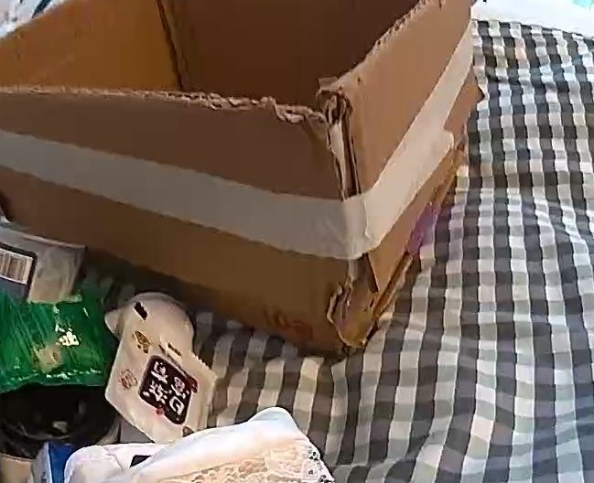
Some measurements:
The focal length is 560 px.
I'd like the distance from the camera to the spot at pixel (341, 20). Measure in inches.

~15.5 inches.

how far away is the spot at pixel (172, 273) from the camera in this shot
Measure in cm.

~29.3 centimeters.

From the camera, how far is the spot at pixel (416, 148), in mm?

~267 millimeters.

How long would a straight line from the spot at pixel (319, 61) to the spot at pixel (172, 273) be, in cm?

~22.1 centimeters.

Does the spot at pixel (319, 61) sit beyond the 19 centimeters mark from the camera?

Yes.

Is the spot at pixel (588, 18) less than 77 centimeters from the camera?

Yes.

